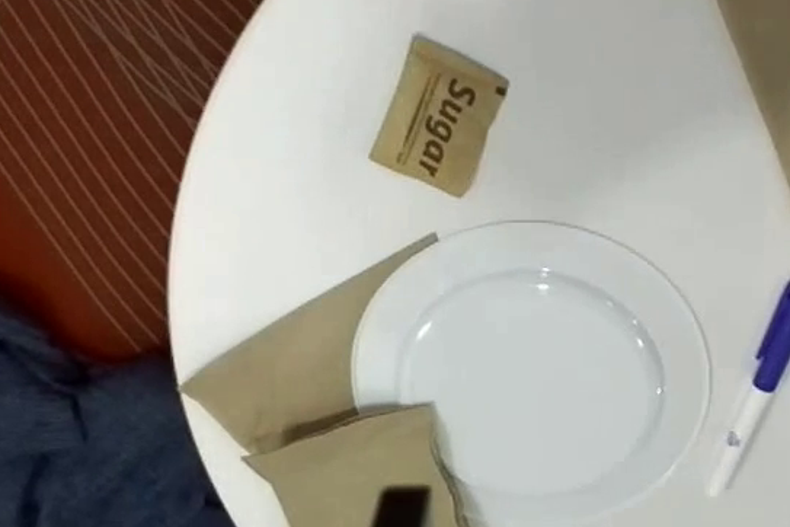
**Question:** I need the width of the white plate at (530, 332). No need to be exact.
**Answer:** 18 cm

**Question:** Depth estimate for the white plate at (530, 332), please. No need to be exact.
**Answer:** 55 cm

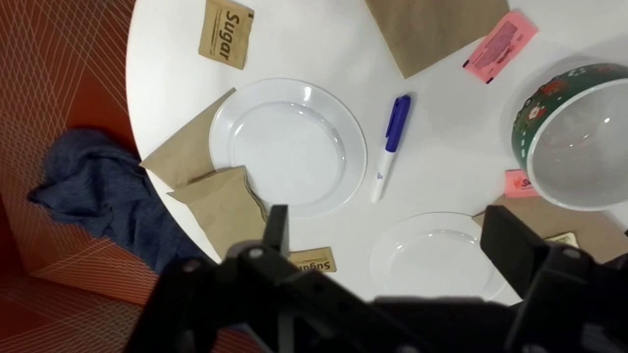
**Question:** I need the width of the pink packet at (513, 32). No need to be exact.
**Answer:** 3 cm

**Question:** Depth estimate for the white plate at (284, 131), please. No need to be exact.
**Answer:** 41 cm

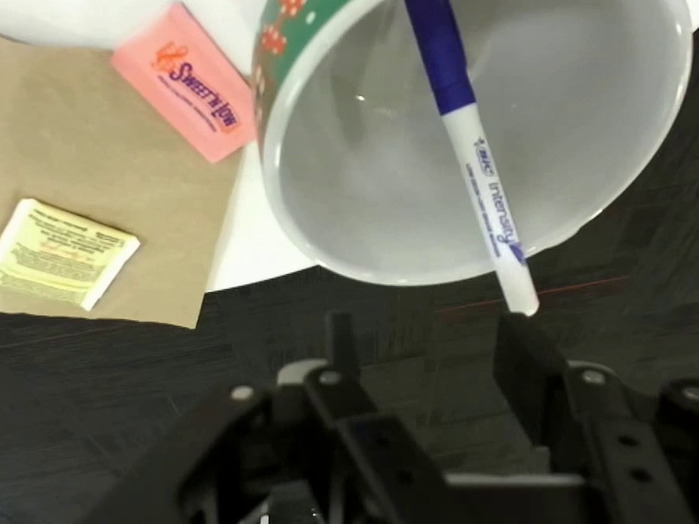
**Question:** Depth estimate for the pink packet, please. No need to be exact.
**Answer:** 22 cm

